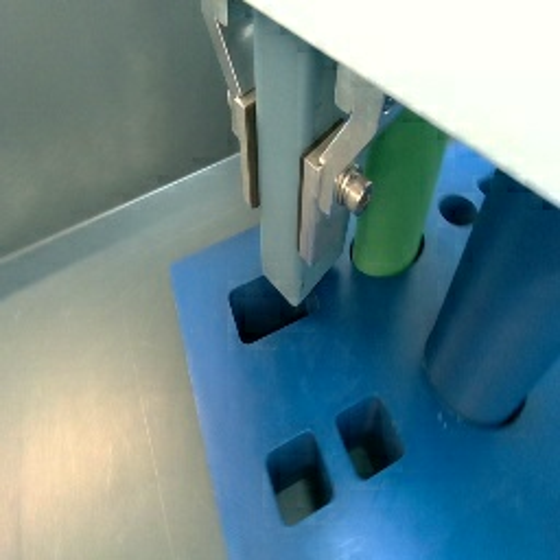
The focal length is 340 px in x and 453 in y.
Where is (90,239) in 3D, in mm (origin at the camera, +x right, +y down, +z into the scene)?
(-155, -26, 288)

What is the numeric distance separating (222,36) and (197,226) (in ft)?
0.595

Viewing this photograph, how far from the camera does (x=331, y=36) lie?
7.6 cm

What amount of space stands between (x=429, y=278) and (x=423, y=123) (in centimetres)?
7.1

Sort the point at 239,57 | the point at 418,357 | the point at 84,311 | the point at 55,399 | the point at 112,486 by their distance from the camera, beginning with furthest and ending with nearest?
1. the point at 84,311
2. the point at 55,399
3. the point at 112,486
4. the point at 418,357
5. the point at 239,57

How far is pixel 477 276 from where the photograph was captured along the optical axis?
0.373 ft

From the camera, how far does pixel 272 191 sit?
0.141 meters

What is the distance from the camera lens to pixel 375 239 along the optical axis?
0.570ft

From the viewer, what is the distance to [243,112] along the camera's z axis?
0.405 feet

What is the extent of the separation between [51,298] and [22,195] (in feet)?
0.232

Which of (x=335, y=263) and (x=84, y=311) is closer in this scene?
(x=335, y=263)

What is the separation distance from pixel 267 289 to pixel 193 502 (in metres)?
0.096

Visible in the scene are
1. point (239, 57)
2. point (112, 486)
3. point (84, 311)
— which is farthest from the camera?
point (84, 311)

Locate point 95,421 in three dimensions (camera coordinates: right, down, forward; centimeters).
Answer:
(-11.0, 6.6, 20.9)

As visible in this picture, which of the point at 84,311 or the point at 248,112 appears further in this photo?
the point at 84,311

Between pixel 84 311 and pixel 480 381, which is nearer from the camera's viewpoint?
pixel 480 381

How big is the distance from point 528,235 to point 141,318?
22.6 cm

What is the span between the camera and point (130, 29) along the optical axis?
26.2 centimetres

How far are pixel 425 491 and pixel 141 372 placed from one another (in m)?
0.173

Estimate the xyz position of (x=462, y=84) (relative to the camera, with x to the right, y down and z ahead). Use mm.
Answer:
(34, -27, 62)

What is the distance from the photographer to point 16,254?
0.933 ft

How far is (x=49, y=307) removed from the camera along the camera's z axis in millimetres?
255

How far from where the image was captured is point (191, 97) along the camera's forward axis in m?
0.298
